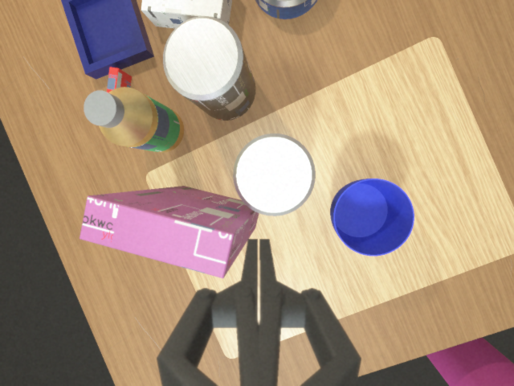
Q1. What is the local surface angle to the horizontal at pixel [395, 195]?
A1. 86°.

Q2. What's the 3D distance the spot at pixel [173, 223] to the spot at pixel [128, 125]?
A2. 5.3in.

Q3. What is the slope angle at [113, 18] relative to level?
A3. 0°.

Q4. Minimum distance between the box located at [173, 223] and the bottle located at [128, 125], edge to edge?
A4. 1.9in.

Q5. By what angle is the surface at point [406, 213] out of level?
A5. 89°.

